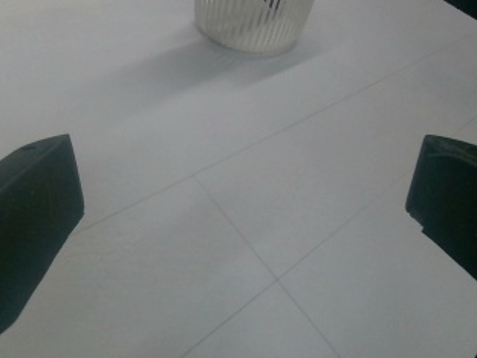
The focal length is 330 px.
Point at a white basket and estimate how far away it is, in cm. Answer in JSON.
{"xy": [254, 22], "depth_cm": 30.8}
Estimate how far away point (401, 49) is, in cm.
41.1
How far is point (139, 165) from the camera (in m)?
0.238
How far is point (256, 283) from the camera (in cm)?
20.4
